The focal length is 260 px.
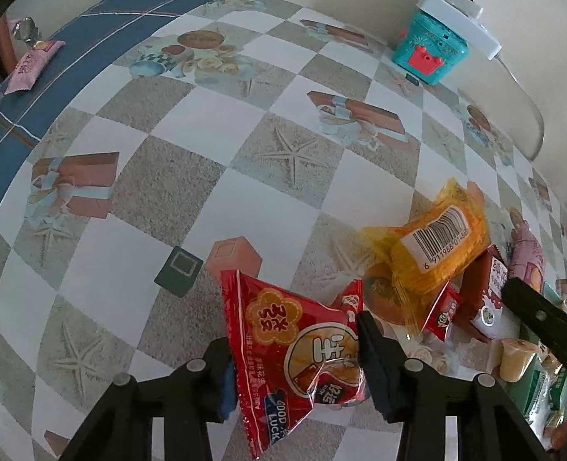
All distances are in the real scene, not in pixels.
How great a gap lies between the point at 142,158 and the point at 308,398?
0.563 feet

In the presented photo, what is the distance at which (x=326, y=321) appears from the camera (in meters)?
0.097

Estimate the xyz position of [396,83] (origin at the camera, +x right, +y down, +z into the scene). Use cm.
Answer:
(13.0, -17.9, 24.8)

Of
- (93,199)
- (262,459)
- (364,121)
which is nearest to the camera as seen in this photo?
(262,459)

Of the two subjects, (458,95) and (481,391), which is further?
(458,95)

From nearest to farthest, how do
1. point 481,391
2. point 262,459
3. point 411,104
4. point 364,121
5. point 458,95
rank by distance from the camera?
point 481,391 < point 262,459 < point 364,121 < point 411,104 < point 458,95

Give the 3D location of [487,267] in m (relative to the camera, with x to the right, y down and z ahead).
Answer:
(0.162, 0.026, 0.155)

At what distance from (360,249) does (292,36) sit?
25.7 cm

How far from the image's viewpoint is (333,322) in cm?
9.7

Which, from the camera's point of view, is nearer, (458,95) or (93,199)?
(93,199)

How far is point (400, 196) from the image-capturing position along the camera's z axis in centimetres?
18.6

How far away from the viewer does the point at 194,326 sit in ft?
0.416

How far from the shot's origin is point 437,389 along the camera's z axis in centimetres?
5.6

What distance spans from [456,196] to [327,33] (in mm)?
266

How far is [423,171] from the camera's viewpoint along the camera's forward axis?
20.3 centimetres

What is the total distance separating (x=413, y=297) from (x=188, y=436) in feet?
0.456

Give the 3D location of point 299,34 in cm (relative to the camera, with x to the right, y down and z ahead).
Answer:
(1.4, -23.9, 24.4)

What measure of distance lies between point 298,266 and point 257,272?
2.5 centimetres

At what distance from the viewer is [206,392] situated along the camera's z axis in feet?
0.220

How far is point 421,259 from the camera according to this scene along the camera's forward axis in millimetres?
131

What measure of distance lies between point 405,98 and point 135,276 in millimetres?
305

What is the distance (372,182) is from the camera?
184mm

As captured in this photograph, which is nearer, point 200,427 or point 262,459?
point 200,427
